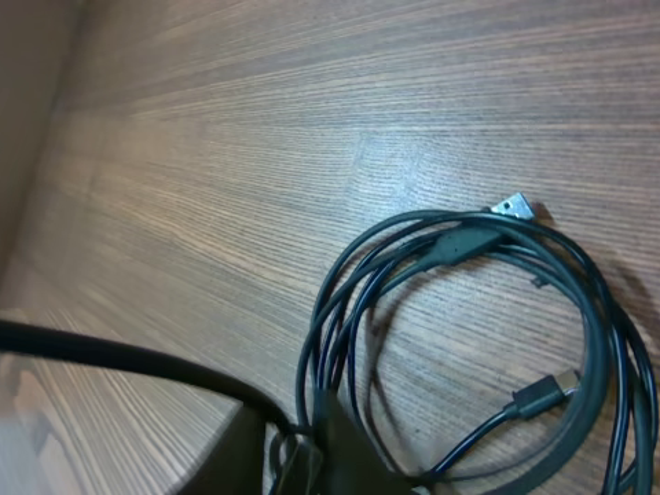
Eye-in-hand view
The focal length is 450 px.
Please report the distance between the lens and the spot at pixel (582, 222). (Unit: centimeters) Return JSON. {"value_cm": 17.0}
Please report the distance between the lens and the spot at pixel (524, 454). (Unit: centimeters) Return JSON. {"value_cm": 16.7}
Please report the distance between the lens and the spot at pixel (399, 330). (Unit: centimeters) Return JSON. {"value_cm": 20.8}
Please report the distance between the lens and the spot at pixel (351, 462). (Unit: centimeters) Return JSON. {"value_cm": 6.3}
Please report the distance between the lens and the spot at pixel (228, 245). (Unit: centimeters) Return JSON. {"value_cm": 30.1}
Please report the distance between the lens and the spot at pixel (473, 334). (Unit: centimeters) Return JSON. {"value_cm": 18.7}
